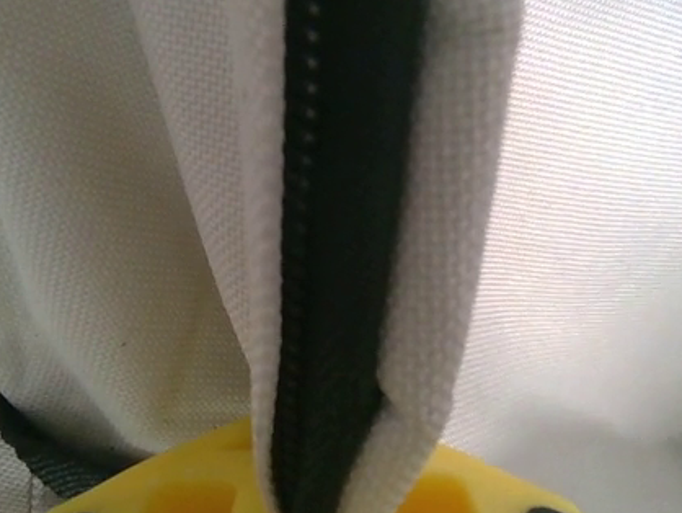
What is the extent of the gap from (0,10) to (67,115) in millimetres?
15

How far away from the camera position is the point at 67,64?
0.079 metres

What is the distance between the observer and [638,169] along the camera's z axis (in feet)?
0.420

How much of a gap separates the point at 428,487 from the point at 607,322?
0.087 meters

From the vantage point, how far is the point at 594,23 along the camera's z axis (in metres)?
0.114

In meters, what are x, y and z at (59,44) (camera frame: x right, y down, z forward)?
(-0.036, -0.027, 0.078)

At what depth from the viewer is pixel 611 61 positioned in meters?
0.118

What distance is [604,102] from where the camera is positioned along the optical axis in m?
0.120

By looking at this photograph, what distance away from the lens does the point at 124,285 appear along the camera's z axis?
0.091m

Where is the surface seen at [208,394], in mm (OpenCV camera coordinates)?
(-21, 21, 101)

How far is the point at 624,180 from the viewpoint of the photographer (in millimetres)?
128

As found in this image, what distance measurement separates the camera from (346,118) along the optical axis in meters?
0.051

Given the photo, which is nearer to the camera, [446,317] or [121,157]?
[446,317]

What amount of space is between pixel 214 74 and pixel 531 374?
4.00 inches

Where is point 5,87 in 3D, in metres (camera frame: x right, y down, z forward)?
(-0.042, -0.021, 0.077)

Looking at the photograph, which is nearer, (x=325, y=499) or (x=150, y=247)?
(x=325, y=499)

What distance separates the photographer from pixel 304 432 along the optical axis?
6.3 cm

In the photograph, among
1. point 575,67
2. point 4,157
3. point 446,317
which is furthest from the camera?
point 575,67

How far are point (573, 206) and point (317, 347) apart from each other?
83mm

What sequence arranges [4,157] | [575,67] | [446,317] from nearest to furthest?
[446,317] < [4,157] < [575,67]

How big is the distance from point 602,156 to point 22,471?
11.7cm

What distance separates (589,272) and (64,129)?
0.343ft
